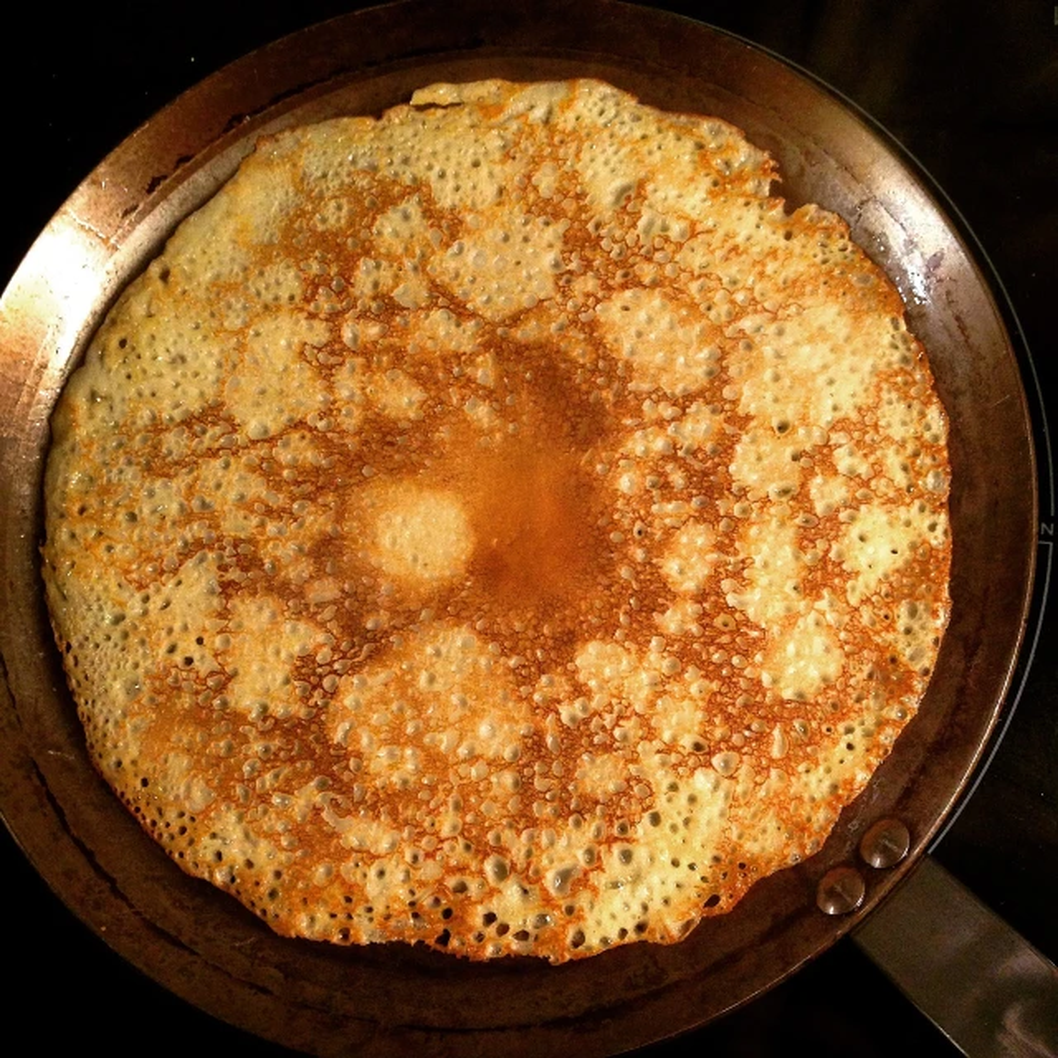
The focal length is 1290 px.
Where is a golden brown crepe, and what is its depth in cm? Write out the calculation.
Location: (501, 524)
Endpoints: (71, 683), (924, 366)
Apparent size = √((924 − 71)² + (683 − 366)²) = 910 px
Physical size ≈ 21.0 cm
Depth = focal length × physical size ÷ apparent size = 1290 × 21.0 ÷ 910 = 29.8 cm
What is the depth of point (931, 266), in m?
0.30
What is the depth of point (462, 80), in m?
0.31
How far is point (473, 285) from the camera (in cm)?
30.3
